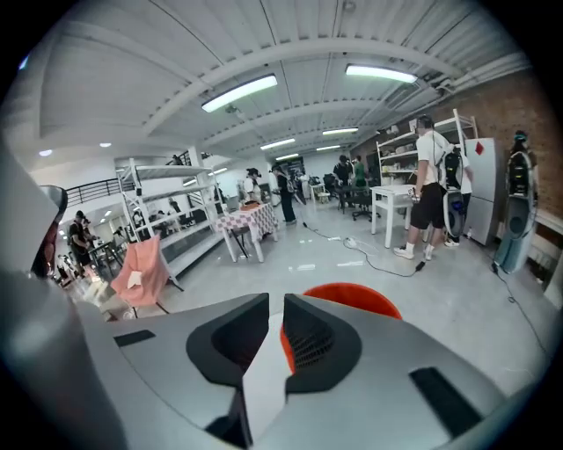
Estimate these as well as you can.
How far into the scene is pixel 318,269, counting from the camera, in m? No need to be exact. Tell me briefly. About 1.5 metres from the camera.
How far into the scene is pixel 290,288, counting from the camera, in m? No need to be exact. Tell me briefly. About 1.3 metres from the camera.
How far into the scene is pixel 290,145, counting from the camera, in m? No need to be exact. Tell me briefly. About 5.2 metres from the camera.
